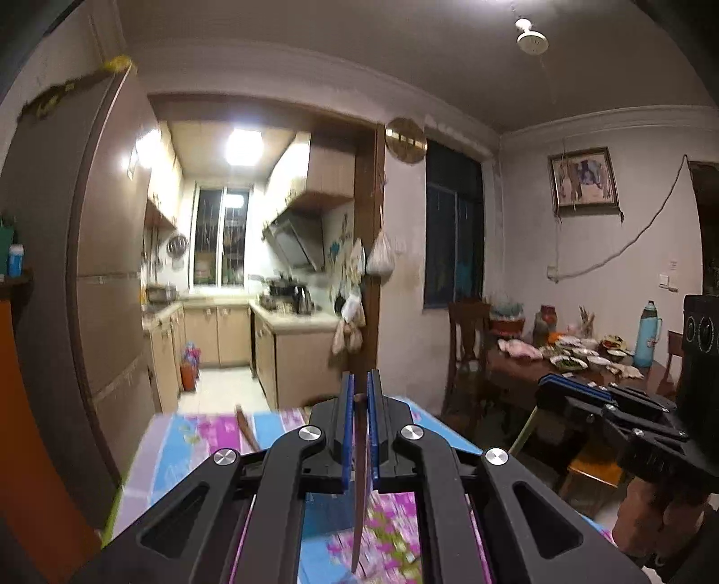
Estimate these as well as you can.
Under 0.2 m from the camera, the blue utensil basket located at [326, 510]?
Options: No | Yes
No
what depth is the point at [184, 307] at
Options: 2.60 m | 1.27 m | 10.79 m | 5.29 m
2.60 m
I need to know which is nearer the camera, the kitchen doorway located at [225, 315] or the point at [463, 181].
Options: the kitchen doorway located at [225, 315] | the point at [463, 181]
the point at [463, 181]
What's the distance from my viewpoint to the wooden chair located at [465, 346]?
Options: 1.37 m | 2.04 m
2.04 m
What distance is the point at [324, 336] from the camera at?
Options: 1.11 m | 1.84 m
1.84 m
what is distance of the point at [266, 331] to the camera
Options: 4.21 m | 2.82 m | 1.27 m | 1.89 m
1.89 m
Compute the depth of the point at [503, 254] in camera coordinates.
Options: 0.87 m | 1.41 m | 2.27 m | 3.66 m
2.27 m
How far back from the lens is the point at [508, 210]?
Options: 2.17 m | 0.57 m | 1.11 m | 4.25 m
2.17 m
